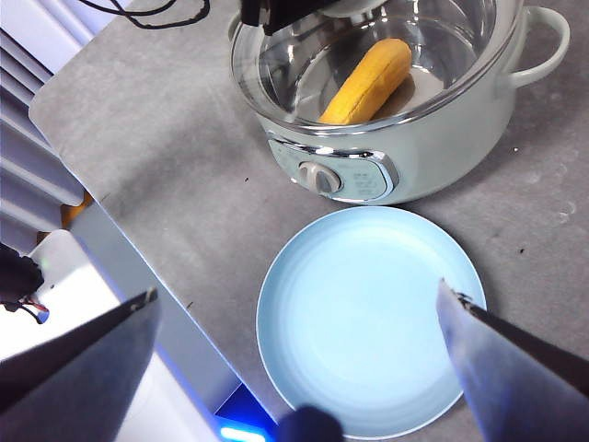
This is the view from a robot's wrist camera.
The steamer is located 10 inches from the end effector's fingertips.
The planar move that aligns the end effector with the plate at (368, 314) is 2 inches right and 6 inches down.
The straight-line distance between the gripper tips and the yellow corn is 12 inches.
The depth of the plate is 15 inches.
